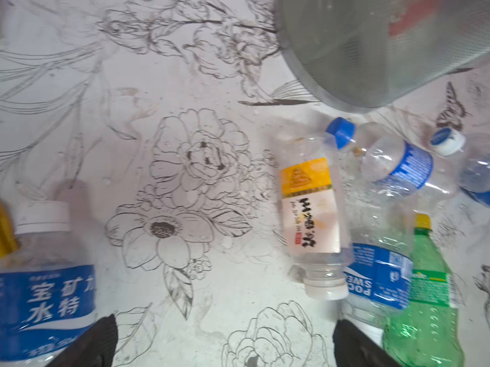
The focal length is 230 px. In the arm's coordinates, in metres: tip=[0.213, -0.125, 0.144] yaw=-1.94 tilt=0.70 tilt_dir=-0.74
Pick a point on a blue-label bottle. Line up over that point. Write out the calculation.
Blue-label bottle: at (39, 284)
Where the gripper would land: (184, 282)
Error right in the image ≈ -0.096 m
Error up in the image ≈ 0.011 m
Image right, in the arm's axes = (cos(yaw), sin(yaw)) = (cos(-1.94), sin(-1.94)) = (-0.361, -0.933)
Image up, in the arm's axes = (-sin(yaw), cos(yaw)) = (0.933, -0.361)
Move = error right × image right + error up × image up = -0.096 × (-0.361, -0.933) + 0.011 × (0.933, -0.361) = (0.045, 0.086) m
Goal = tip + move = (0.213, -0.125) + (0.045, 0.086) = (0.258, -0.039) m
Distance to move = √(0.045² + 0.086²) = 0.097 m
Lined up before the move (within 0.02 m)? 0.097 ≥ 0.02, so no
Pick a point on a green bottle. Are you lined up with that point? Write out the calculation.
Green bottle: at (424, 309)
Where the gripper would land: (184, 282)
Error right in the image ≈ 0.237 m
Error up in the image ≈ -0.027 m
Image right, in the arm's axes = (cos(yaw), sin(yaw)) = (cos(-1.94), sin(-1.94)) = (-0.361, -0.933)
Image up, in the arm's axes = (-sin(yaw), cos(yaw)) = (0.933, -0.361)
Move = error right × image right + error up × image up = 0.237 × (-0.361, -0.933) + (-0.027) × (0.933, -0.361) = (-0.111, -0.211) m
Goal = tip + move = (0.213, -0.125) + (-0.111, -0.211) = (0.102, -0.336) m
Distance to move = √((-0.111)² + (-0.211)²) = 0.238 m
Lined up (within 0.02 m)? 0.238 ≥ 0.02, so no
